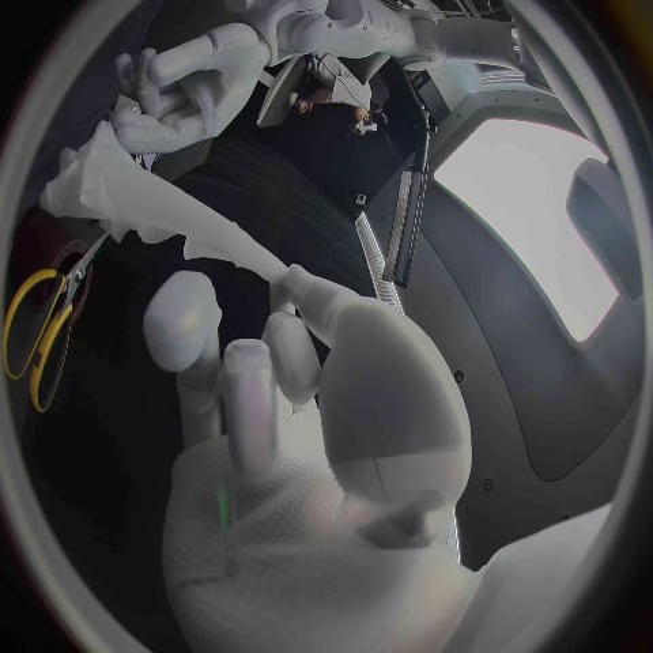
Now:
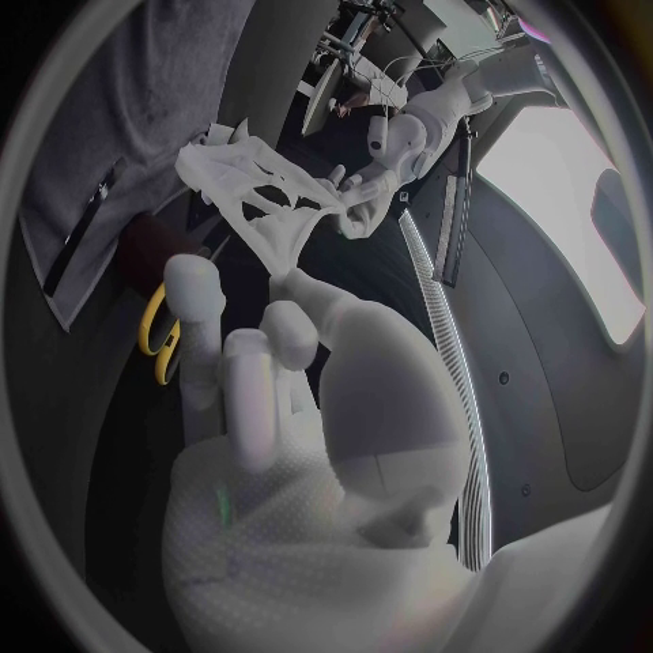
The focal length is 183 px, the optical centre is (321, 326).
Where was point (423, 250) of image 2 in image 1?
[377, 251]
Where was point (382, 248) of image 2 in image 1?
[337, 249]
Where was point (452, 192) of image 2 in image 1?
[406, 187]
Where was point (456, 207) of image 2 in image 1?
[410, 203]
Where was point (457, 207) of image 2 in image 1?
[411, 203]
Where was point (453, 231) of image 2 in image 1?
[406, 229]
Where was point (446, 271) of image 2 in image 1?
[398, 270]
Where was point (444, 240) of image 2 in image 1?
[395, 237]
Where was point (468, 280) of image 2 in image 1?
[422, 282]
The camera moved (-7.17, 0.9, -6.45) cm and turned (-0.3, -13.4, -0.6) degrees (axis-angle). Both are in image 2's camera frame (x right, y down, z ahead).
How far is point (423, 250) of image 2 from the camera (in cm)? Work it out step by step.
Same point in image 1: (377, 251)
Lens distortion: too large to triangulate
Depth ≈ 207.2 cm
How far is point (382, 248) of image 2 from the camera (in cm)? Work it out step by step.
Same point in image 1: (337, 249)
Lens distortion: too large to triangulate
Depth ≈ 186.5 cm
